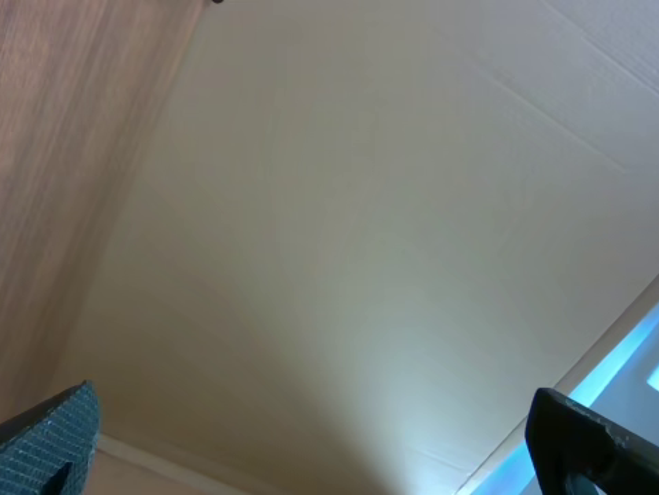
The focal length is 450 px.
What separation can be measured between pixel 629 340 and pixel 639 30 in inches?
17.81

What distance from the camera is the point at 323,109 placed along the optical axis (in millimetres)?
560

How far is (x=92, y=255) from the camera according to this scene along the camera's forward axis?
1.848ft

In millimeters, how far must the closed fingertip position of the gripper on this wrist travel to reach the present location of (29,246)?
378

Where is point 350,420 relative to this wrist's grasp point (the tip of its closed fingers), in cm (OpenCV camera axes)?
(3.9, 25.4, 65.2)

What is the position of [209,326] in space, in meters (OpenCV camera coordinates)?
(-0.181, 0.119, 0.665)

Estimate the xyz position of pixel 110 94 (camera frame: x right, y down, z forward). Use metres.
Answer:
(-0.194, -0.136, 0.385)

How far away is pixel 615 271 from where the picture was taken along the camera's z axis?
0.67 meters

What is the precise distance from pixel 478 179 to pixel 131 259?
0.49 metres

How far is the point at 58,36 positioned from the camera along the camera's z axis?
27.0 centimetres

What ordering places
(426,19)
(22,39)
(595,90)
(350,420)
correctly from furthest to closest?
(350,420) → (595,90) → (426,19) → (22,39)

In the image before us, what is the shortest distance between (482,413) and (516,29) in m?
0.58

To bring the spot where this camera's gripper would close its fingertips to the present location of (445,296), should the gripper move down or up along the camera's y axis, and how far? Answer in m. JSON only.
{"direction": "down", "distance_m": 0.038}

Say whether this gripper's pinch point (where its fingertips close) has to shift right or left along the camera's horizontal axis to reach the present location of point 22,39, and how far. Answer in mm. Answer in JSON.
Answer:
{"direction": "left", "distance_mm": 167}

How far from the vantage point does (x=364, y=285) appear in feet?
2.15

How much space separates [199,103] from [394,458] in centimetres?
65.8

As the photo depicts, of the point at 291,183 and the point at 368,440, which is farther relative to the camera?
the point at 368,440

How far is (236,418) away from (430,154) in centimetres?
51.6

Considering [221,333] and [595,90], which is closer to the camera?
[595,90]

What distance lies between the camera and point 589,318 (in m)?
0.70

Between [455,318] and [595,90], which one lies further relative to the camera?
[455,318]

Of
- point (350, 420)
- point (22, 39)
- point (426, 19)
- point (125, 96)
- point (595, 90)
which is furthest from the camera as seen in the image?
point (350, 420)

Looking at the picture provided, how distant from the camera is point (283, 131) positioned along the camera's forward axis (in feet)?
1.86

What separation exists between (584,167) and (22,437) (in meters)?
0.68

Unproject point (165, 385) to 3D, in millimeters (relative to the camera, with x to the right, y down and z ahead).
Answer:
(-262, 220, 700)

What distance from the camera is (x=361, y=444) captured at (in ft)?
2.52

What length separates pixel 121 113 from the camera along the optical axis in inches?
16.95
